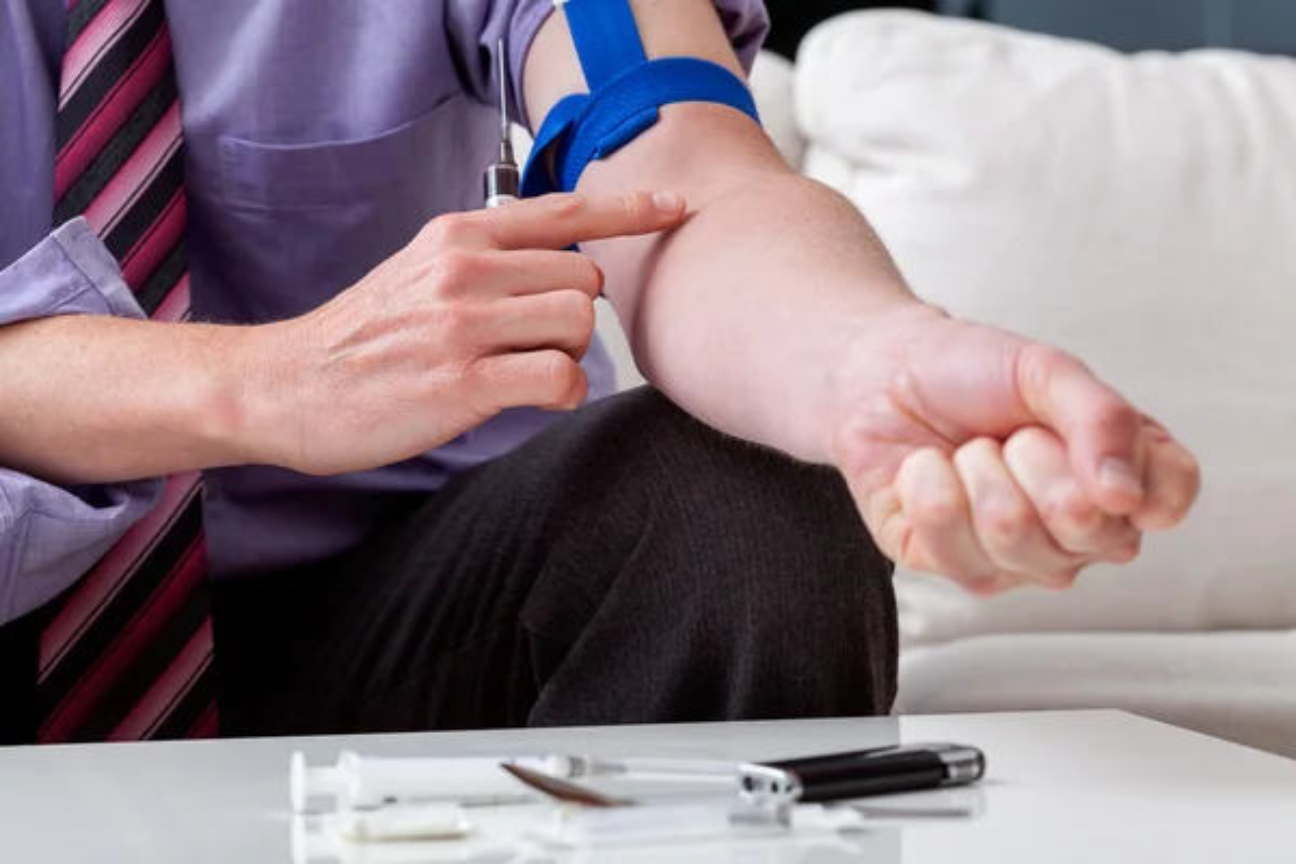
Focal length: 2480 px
Q1. Measure the black lighter near (862, 774) for me, longest side. I need it in centimetres.
A1. Around 7.8 centimetres, longest side.

